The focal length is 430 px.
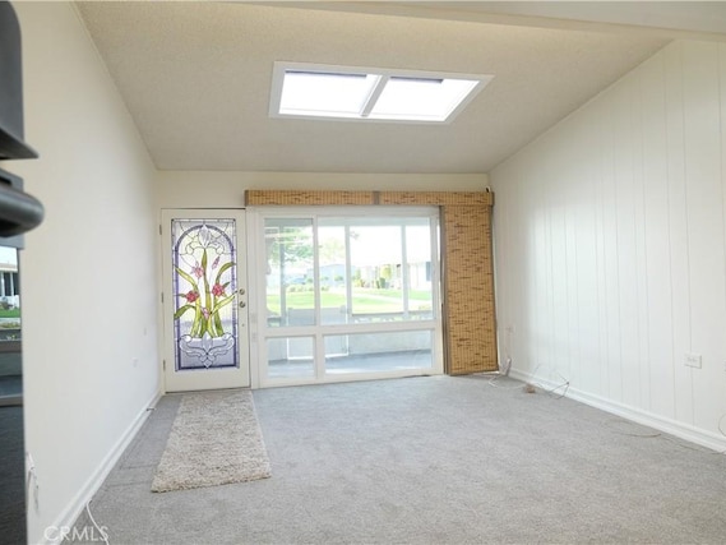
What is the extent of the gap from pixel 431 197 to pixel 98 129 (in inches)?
139

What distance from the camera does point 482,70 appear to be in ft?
11.0

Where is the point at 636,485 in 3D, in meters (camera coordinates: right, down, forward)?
(1.51, 1.18, 2.41)

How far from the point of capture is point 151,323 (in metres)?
4.18

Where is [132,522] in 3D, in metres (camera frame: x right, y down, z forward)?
(-1.14, 1.23, 2.11)

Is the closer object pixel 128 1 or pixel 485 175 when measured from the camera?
pixel 128 1

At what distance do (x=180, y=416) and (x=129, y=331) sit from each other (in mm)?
950

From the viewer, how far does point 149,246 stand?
429cm

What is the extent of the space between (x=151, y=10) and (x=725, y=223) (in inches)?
147

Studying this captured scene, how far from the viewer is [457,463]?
2.73 meters

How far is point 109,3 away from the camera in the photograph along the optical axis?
240 cm

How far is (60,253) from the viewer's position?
2058 mm

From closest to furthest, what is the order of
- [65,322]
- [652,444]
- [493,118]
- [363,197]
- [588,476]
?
1. [65,322]
2. [588,476]
3. [652,444]
4. [493,118]
5. [363,197]

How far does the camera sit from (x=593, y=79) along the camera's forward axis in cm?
357

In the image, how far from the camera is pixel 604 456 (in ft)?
9.26

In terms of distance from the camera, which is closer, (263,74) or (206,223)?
(263,74)

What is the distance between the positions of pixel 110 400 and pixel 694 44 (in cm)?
452

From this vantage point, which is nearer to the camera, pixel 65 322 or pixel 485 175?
pixel 65 322

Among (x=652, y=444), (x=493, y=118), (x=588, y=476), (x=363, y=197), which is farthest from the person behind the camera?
(x=363, y=197)

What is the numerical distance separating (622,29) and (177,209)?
4216 mm

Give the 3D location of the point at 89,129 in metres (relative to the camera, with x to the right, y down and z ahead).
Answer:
(-1.64, -0.86, 2.57)

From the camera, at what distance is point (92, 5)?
240 cm

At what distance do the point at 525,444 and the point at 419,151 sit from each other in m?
3.08
